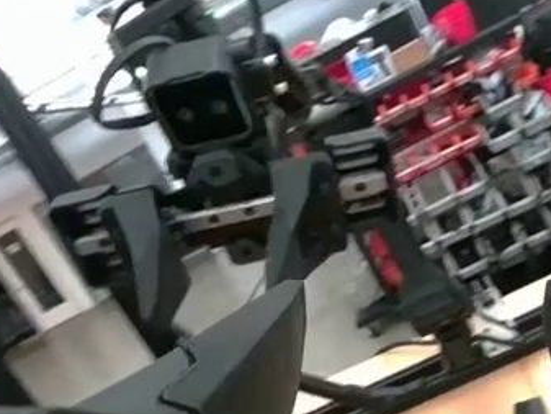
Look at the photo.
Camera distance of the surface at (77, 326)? About 492.7 centimetres.
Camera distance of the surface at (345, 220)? About 29.1 centimetres.
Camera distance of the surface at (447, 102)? About 229.2 centimetres.
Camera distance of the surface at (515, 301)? About 79.2 centimetres.
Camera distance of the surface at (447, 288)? About 66.8 centimetres.
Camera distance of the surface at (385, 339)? About 287.0 centimetres.
